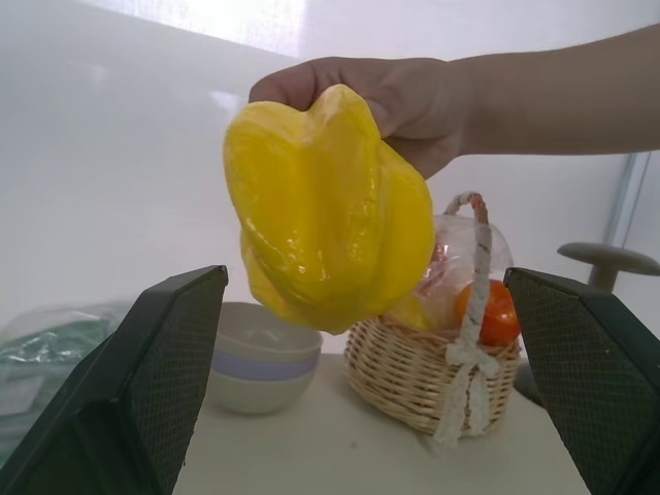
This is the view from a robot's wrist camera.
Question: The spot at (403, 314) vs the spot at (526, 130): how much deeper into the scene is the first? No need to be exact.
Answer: 211 mm

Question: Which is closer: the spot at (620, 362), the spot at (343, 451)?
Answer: the spot at (620, 362)

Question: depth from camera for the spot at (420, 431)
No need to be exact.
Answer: 415 mm

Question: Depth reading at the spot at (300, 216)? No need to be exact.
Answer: 99 mm

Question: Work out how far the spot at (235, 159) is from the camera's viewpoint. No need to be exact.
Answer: 107 mm

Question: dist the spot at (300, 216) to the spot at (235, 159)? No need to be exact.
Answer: 25 mm

